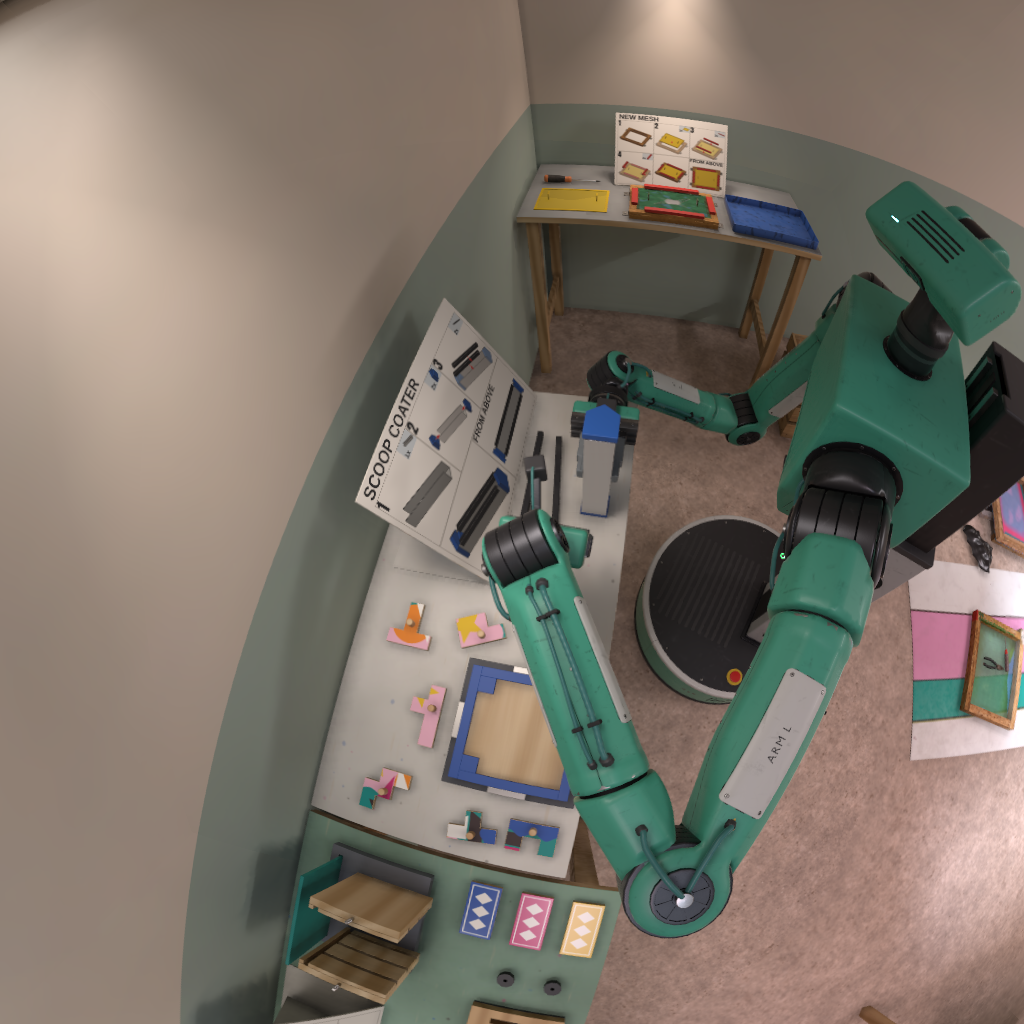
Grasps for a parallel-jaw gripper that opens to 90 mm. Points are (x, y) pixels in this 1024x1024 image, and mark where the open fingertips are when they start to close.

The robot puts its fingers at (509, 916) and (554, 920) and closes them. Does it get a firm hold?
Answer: Yes

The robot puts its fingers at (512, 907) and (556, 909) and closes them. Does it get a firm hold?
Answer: Yes

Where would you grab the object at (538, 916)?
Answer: [[507, 917], [554, 926]]

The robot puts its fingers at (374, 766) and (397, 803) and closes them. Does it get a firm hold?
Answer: Yes

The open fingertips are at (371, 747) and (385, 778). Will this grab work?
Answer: No

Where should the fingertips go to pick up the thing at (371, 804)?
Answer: [[364, 767], [397, 805]]

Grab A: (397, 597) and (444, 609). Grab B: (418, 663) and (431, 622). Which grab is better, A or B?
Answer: B

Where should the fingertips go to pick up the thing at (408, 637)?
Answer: [[389, 620], [435, 633]]

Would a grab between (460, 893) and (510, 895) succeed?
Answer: Yes

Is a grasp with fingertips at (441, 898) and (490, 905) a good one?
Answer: No

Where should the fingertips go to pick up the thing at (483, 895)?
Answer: [[457, 905], [504, 916]]

